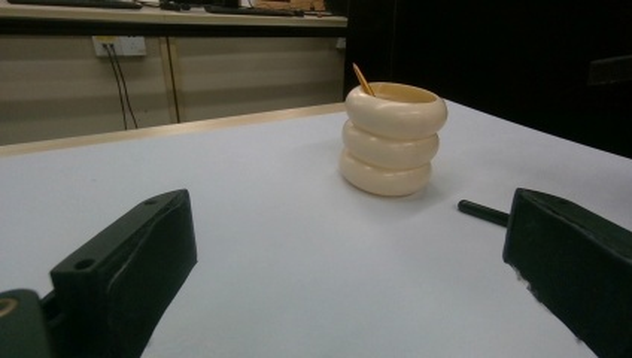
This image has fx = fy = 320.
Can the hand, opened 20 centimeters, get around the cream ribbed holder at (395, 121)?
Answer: Yes.
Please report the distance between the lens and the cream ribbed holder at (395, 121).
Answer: Roughly 29 centimeters from the viewpoint.
